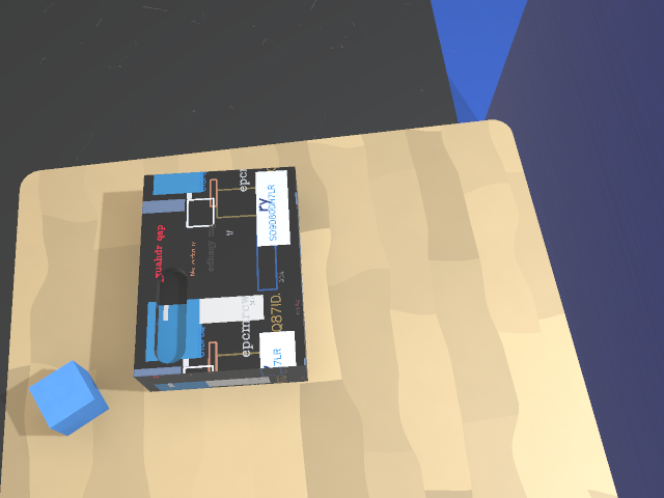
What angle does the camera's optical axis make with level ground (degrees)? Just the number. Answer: 66
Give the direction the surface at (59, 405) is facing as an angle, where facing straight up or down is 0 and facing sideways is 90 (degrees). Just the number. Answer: 0
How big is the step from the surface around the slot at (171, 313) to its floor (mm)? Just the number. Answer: 9
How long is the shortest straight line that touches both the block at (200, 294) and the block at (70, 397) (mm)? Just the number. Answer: 32
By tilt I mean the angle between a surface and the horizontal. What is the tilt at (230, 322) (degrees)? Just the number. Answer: 0
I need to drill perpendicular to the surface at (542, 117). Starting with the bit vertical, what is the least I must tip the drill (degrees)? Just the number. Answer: 90
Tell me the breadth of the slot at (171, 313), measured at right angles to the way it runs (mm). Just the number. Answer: 22
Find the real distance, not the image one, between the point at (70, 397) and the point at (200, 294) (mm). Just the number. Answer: 117
